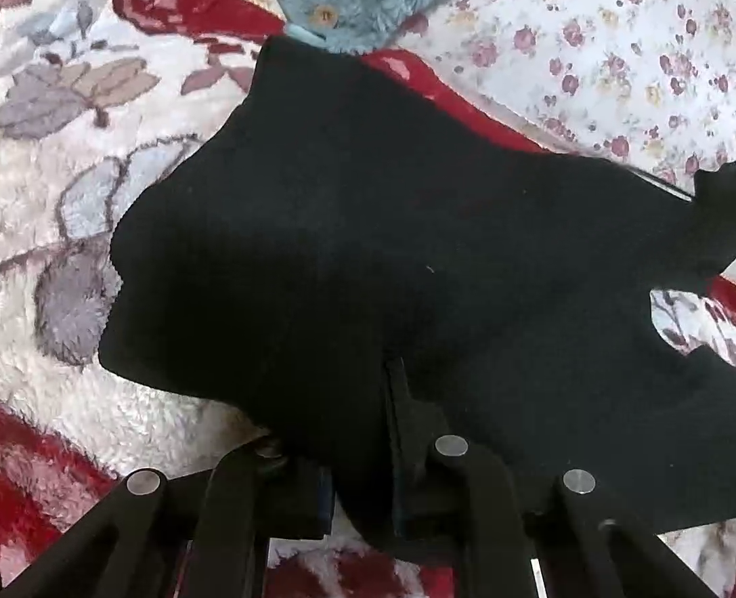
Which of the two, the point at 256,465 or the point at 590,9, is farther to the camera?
the point at 590,9

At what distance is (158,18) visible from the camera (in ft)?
0.964

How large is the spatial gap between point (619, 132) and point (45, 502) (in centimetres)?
54.1

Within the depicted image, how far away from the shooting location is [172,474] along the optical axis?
112 mm

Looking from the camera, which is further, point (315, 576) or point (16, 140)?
point (16, 140)

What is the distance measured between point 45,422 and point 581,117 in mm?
498

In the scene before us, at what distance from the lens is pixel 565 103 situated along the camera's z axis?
37.7 centimetres

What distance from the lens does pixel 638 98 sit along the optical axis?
36.1cm

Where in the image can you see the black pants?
(396, 246)

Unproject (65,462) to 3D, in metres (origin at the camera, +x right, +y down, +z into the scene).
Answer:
(-0.094, 0.054, 0.099)

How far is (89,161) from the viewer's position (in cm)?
16.5

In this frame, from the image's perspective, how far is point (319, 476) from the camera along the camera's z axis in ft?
0.257

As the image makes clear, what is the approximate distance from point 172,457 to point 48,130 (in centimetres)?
19.1

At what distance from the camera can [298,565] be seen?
0.386ft

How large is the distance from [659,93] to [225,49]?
466 millimetres

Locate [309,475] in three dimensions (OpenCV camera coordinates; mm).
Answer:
(-12, 36, 78)

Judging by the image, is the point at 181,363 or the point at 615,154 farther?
the point at 615,154

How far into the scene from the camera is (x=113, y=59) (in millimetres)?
227
